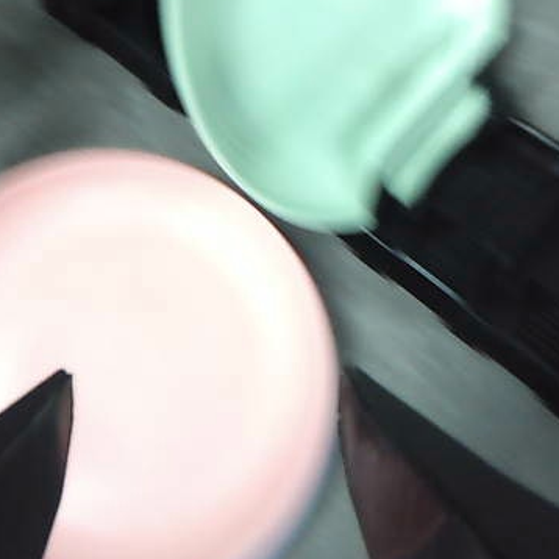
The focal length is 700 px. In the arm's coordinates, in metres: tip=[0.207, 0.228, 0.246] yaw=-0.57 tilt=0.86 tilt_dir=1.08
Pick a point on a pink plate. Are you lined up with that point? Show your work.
Pink plate: at (117, 267)
Going straight down, the gripper lands at: (244, 513)
Offset right in the picture ≈ -0.063 m
Offset up in the picture ≈ 0.117 m
Picture right, in the arm's axes = (cos(yaw), sin(yaw)) = (cos(-0.57), sin(-0.57)) = (0.842, -0.540)
Picture up, in the arm's axes = (-sin(yaw), cos(yaw)) = (0.540, 0.842)
Move = offset right × picture right + offset up × picture up = -0.063 × (0.842, -0.540) + 0.117 × (0.540, 0.842) = (0.010, 0.133) m
Target = tip + move = (0.207, 0.228) + (0.010, 0.133) = (0.217, 0.361) m
Distance to move = √(0.010² + 0.133²) = 0.133 m
Lined up (within 0.02 m)? 0.133 ≥ 0.02, so no
